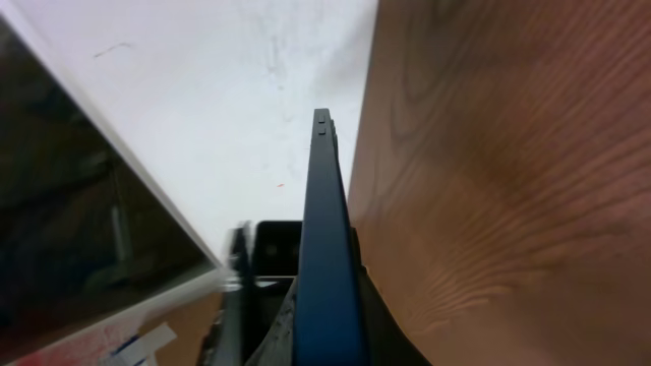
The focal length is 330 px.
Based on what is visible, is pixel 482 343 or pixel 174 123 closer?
pixel 174 123

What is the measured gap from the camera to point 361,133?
0.602 meters

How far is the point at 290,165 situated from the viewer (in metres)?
0.609

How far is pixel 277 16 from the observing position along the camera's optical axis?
1.198ft

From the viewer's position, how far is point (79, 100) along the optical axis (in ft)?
1.173

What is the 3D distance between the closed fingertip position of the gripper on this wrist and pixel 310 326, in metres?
0.030

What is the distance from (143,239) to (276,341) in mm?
999

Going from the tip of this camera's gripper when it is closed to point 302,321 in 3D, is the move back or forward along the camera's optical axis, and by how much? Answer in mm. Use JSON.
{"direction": "back", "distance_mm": 27}

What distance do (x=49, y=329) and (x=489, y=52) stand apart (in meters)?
1.110

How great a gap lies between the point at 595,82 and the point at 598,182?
77mm

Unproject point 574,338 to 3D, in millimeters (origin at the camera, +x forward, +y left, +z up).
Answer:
(332, -256, -160)

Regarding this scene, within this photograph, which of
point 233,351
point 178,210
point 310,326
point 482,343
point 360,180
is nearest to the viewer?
point 310,326

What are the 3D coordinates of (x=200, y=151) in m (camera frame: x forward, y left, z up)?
(0.486, 0.179, 0.043)

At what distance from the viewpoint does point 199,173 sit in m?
0.522

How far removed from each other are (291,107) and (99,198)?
31.77 inches

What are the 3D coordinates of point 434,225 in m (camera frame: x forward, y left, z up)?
(0.495, -0.169, -0.066)

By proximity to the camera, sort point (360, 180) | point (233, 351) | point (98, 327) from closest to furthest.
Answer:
point (233, 351)
point (360, 180)
point (98, 327)

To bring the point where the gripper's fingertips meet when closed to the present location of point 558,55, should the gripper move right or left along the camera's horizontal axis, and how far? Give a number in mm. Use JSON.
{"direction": "right", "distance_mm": 175}

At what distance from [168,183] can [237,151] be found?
4.61 inches

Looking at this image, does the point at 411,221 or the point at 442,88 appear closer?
the point at 442,88

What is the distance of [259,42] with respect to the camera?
380 mm

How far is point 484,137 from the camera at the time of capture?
33.7cm

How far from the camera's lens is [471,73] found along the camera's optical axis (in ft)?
1.053

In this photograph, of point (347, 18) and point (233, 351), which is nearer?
point (233, 351)

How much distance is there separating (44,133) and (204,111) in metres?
0.995

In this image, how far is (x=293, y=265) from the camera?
219 mm

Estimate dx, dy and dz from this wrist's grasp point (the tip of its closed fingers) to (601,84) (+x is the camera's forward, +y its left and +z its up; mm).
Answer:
(128, -191, 101)
